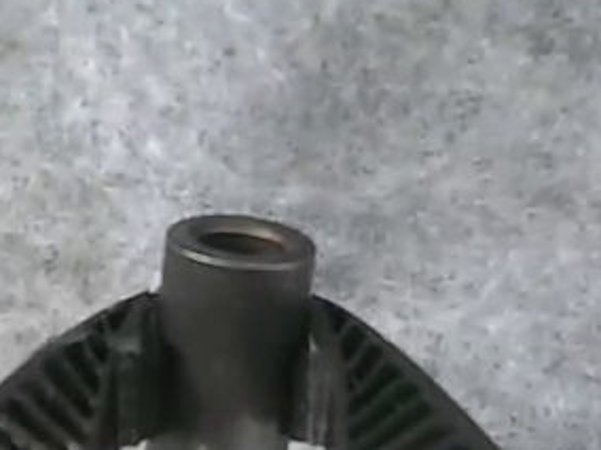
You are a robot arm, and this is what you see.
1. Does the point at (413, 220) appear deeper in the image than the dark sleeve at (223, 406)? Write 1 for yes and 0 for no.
1
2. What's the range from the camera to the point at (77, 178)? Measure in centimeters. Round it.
Its depth is about 15 centimeters.
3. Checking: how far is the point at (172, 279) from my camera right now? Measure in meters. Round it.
It's roughly 0.12 meters from the lens.
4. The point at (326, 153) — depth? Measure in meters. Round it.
Its depth is about 0.14 meters.
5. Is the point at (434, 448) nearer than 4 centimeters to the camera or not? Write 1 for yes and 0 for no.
0
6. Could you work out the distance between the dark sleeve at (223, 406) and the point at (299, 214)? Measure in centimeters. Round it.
approx 4 centimeters
